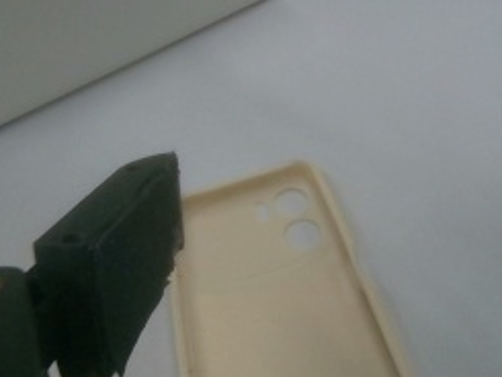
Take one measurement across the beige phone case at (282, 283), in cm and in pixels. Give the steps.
Physical span ≈ 8.4 cm
Edges: (172, 295), (361, 276)
Span in pixels = √((361 − 172)² + (295 − 276)²) = 190 px
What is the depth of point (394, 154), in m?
0.241
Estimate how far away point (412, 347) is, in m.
0.172
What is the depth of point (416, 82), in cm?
28.0
